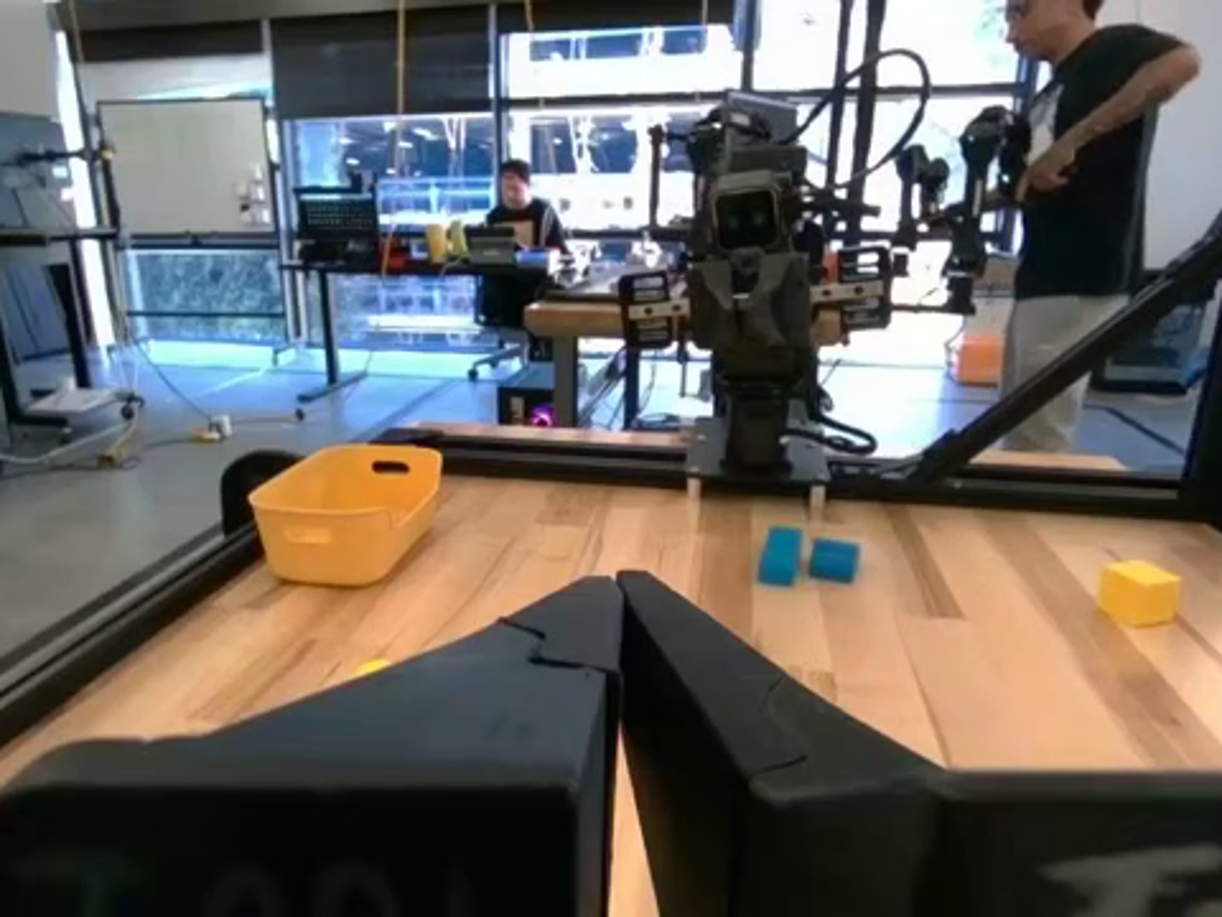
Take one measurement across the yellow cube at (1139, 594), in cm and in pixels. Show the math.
Actual span ~ 4.0 cm
Opposite edges: (1139, 561), (1139, 625)
Span in the image = 625 - 561 = 64 px
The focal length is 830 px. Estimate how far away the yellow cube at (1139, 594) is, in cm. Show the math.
Depth = focal length * actual span / span in the image = 830 * 4.0 / 64 = 51.9 cm
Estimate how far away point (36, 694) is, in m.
0.426
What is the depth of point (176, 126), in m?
4.903
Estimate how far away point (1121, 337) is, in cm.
64.3
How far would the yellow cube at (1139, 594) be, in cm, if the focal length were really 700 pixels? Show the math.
Depth = focal length * actual span / span in the image = 700 * 4.0 / 64 = 43.8 cm
